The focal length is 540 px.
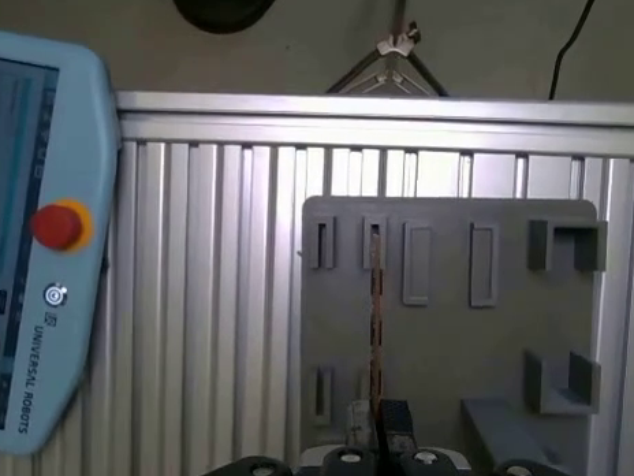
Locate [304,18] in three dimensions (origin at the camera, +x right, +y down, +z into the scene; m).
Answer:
(-0.029, -0.494, 1.227)

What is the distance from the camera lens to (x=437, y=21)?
3.948 ft

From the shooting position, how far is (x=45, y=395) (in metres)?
0.38

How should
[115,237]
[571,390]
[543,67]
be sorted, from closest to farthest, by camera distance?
[571,390] → [115,237] → [543,67]

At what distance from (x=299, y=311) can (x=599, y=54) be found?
1.10 meters

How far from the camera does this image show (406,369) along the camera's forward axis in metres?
0.39

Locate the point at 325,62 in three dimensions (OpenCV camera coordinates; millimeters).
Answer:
(20, -394, 1223)

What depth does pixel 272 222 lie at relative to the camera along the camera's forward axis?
40.0 centimetres

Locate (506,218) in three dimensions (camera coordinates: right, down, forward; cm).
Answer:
(13.4, -1.4, 37.8)

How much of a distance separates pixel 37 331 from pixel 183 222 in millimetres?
127

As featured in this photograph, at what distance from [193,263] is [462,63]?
3.227ft

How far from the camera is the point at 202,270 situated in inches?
15.92

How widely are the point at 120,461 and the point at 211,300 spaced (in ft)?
0.47

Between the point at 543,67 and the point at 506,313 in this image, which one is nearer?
the point at 506,313

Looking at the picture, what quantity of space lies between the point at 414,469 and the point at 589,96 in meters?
1.27

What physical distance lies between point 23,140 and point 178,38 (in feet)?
3.18

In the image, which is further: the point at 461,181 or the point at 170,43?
the point at 170,43

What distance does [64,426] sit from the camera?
0.41m

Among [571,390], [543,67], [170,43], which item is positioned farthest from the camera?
[170,43]

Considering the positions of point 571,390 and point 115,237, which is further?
point 115,237

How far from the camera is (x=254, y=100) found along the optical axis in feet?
1.30

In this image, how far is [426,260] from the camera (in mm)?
377

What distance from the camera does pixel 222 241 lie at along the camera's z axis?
15.83 inches
